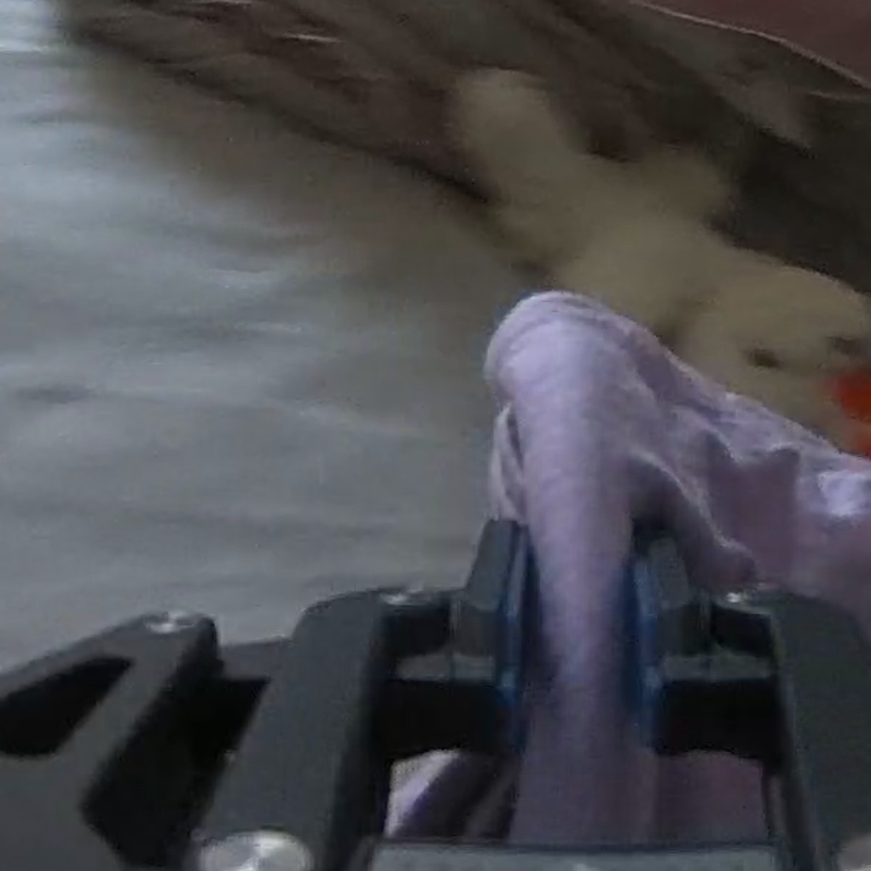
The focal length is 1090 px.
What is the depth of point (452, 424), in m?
0.503
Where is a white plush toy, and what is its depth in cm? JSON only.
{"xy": [623, 232], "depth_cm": 69.1}
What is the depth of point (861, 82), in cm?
77.5
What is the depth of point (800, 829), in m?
0.065
